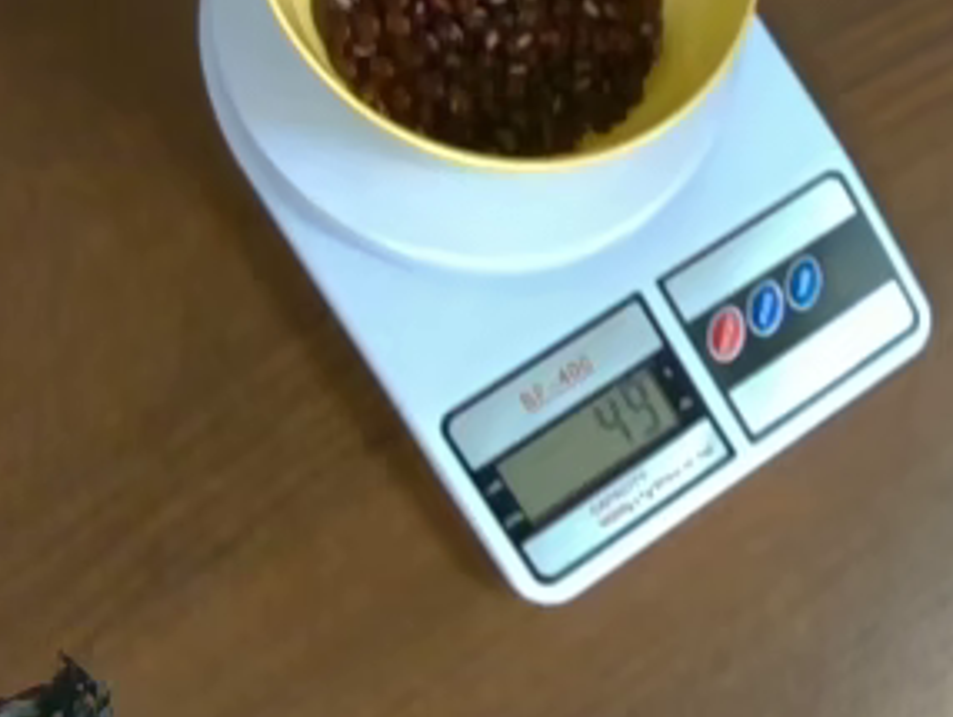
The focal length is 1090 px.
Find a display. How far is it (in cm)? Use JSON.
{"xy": [621, 421], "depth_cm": 30.8}
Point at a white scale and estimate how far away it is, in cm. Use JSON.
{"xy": [621, 318], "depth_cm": 30.8}
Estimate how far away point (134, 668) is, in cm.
29.1
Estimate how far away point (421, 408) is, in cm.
29.3
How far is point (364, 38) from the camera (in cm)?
27.4
